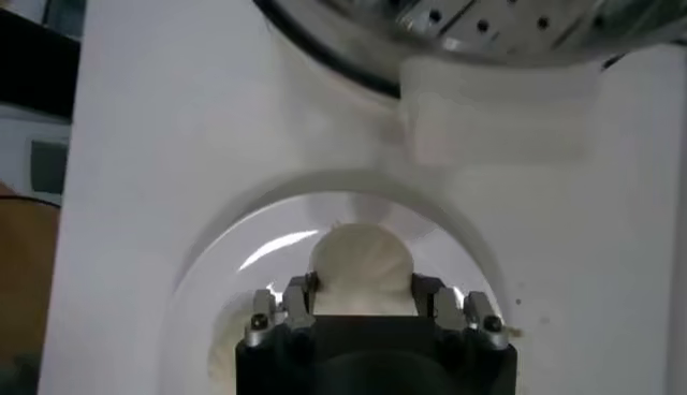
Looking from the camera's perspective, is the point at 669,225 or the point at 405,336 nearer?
the point at 405,336

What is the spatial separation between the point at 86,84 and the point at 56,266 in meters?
0.176

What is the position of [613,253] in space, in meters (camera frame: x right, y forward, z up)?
(0.262, 0.343, -0.054)

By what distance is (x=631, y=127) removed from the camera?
346mm

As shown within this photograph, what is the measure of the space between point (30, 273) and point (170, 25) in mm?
1045

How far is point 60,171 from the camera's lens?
0.824 m

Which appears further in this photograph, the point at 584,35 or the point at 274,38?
the point at 274,38

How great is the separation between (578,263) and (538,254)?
0.041 meters

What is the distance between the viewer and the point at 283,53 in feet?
1.113

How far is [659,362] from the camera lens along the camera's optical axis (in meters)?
0.342

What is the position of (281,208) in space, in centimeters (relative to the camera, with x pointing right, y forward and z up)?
(-5.8, 31.0, -0.9)

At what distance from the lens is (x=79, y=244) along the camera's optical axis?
0.330 meters

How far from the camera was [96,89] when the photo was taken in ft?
1.100

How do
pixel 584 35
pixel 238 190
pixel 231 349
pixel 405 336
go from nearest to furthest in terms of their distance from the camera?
1. pixel 405 336
2. pixel 584 35
3. pixel 231 349
4. pixel 238 190

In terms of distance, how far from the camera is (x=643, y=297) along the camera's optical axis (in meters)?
0.343

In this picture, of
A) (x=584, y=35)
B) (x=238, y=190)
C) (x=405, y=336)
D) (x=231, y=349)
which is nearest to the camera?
(x=405, y=336)

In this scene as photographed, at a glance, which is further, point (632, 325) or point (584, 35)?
point (632, 325)

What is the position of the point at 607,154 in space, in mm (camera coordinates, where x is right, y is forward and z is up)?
(257, 345, 45)

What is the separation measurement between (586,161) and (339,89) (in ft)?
0.830

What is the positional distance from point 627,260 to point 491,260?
0.137 meters

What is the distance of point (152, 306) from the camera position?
12.96 inches

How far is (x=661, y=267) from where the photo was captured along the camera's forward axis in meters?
0.344

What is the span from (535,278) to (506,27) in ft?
0.799
